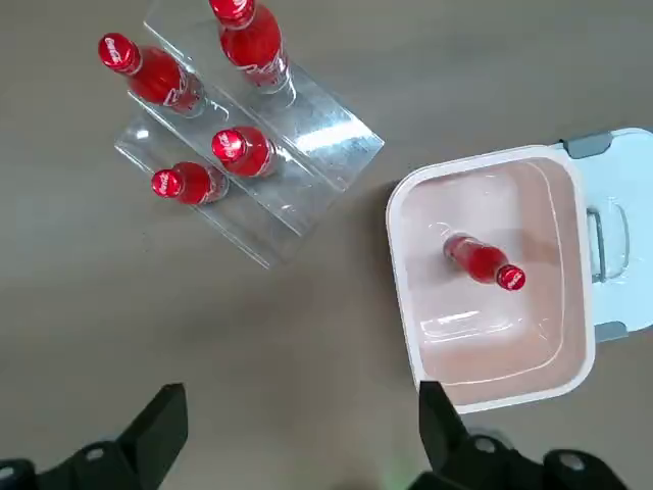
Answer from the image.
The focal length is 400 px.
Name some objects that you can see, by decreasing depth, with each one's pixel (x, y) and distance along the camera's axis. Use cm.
white plastic bin: [488, 346], 63.7 cm
red bottle: [484, 262], 49.7 cm
clear acrylic display stand: [322, 147], 46.3 cm
red bottle: [188, 183], 41.5 cm
red bottle: [152, 74], 36.2 cm
red bottle: [244, 151], 33.4 cm
red bottle: [251, 35], 29.8 cm

